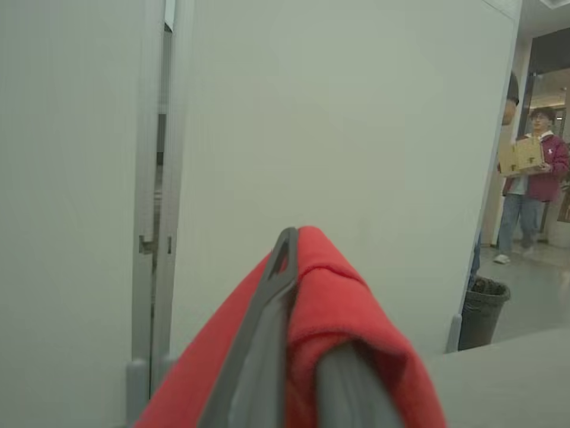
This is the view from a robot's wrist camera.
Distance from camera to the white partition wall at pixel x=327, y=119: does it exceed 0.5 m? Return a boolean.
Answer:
true
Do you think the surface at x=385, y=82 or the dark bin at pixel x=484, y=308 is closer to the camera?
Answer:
the surface at x=385, y=82
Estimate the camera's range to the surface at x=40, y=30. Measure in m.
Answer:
0.457 m
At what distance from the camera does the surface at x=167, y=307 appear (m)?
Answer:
0.613 m
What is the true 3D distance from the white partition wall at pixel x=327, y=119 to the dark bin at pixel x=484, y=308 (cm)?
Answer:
94.7 cm
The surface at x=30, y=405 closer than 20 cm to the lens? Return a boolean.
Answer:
false
